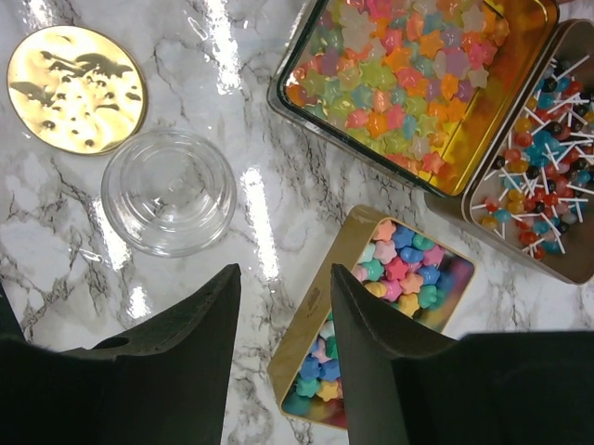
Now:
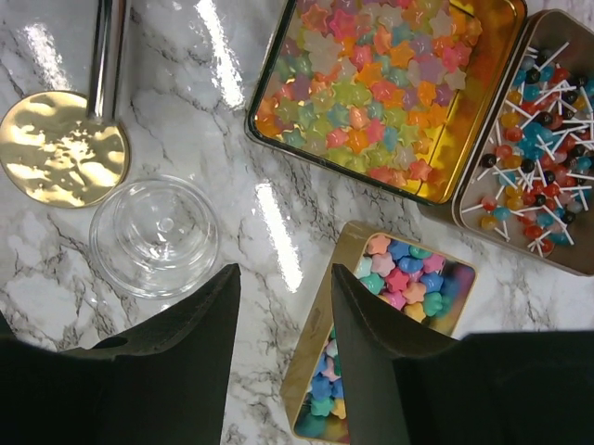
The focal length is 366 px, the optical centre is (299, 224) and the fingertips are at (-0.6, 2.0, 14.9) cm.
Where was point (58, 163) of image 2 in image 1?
[71, 105]
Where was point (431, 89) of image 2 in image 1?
[454, 83]
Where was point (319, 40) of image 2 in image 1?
[355, 16]
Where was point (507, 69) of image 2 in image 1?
[531, 72]
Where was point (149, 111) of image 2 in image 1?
[172, 64]
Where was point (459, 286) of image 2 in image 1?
[455, 281]
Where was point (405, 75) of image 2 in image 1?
[431, 65]
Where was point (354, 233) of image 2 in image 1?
[361, 216]
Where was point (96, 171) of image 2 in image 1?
[111, 118]
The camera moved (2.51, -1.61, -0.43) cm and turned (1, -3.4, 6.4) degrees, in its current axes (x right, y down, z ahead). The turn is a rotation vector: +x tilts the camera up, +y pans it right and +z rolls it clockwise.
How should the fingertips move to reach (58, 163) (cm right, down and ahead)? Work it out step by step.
Same point in image 1: (71, 105)
Lens distortion: small
With the camera's turn undone = (71, 105) rotated by (-1, 3.4, -6.4) degrees = (90, 140)
Disparity in x = 90 − 58 = 32 px
Pixels from centre = 90 − 299 = -209 px
Depth = (focal length × move right − pixels from centre × move ahead) ÷ disparity = (366 × 2.51 − (-209) × (-0.43)) ÷ 32 = (918.66 − 89.87) ÷ 32 = 828.79 ÷ 32 = 25.9 cm
Right of the camera ≈ -17.3 cm
Down from the camera ≈ -4.4 cm
From the fingertips = (right, down, depth) − fingertips = (-17.3, -4.4, 25.9) − (-0.6, 2.0, 14.9) = (-16.7, -6.4, 11.0) cm
Between the fingers? no
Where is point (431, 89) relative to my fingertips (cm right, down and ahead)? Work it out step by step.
Same point in image 1: (454, 83)
Lens distortion: small
With the camera's turn undone = (454, 83) rotated by (-1, 3.4, -6.4) degrees = (462, 69)
Disparity in x = 462 − 431 = 31 px
Pixels from centre = 462 − 299 = 163 px
Depth = (focal length × move right − pixels from centre × move ahead) ÷ disparity = (366 × 2.51 − 163 × (-0.43)) ÷ 31 = (918.66 − (-70.09)) ÷ 31 = 988.75 ÷ 31 = 31.9 cm
Right of the camera ≈ 11.6 cm
Down from the camera ≈ -11.9 cm
From the fingertips = (right, down, depth) − fingertips = (11.6, -11.9, 31.9) − (-0.6, 2.0, 14.9) = (12.2, -13.9, 17.0) cm
Between the fingers? no
